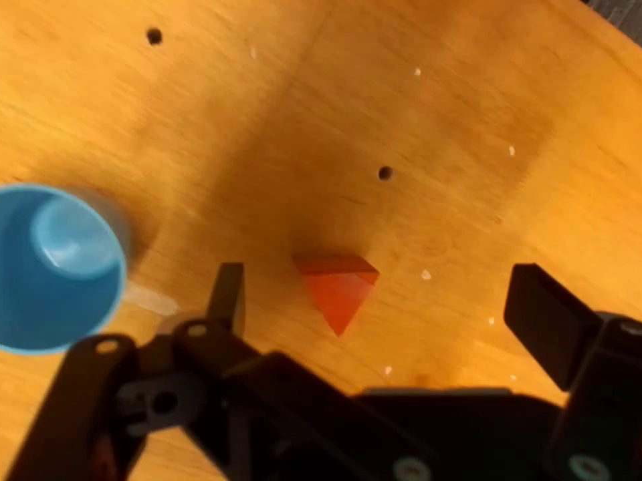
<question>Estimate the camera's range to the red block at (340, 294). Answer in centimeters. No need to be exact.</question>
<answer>28 cm</answer>
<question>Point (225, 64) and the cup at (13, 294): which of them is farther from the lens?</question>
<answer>point (225, 64)</answer>
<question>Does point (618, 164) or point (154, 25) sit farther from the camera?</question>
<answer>point (618, 164)</answer>
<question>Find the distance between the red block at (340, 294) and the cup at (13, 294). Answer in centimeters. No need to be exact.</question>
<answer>16 cm</answer>
